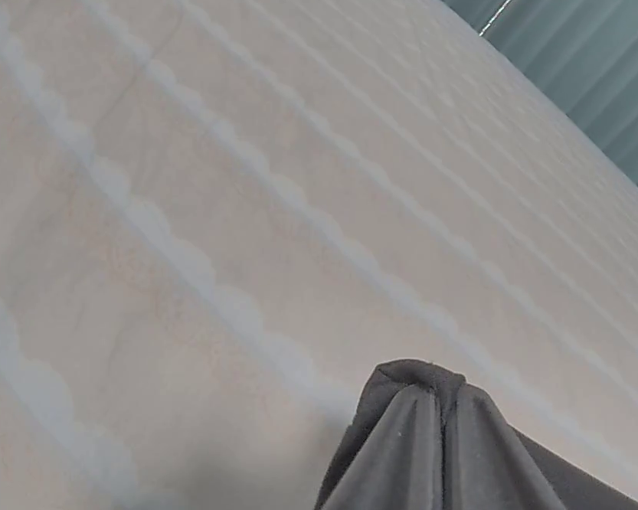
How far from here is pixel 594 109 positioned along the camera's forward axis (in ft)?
3.386

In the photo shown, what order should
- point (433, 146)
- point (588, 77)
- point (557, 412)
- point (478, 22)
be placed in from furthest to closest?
point (478, 22), point (588, 77), point (433, 146), point (557, 412)

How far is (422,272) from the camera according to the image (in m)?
0.244

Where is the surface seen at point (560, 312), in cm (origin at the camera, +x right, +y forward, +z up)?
(19.2, 28.7, -5.4)

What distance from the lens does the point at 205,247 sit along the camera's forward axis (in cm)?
18.8

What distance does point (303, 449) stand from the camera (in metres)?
0.155

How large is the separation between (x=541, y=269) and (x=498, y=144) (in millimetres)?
203

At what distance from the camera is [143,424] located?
13.7 centimetres

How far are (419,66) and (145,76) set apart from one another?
0.360m

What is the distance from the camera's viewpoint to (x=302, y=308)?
7.59 inches

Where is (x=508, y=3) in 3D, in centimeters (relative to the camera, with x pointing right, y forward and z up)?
(57.5, 101.0, 81.0)

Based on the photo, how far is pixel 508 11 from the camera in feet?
3.397

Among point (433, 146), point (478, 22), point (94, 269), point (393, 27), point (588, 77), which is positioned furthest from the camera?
point (478, 22)

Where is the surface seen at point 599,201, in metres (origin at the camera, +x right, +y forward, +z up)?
(0.449, 0.533, 0.077)

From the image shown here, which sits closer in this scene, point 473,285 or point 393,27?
point 473,285

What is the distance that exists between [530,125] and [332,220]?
0.520 meters

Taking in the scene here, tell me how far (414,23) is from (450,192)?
441mm

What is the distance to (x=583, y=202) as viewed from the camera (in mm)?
484

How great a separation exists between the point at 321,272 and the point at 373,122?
0.169 m

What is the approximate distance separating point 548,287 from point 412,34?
44.5cm

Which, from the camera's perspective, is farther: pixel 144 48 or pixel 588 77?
pixel 588 77

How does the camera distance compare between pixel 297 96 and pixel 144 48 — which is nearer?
pixel 144 48

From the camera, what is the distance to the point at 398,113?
13.90 inches
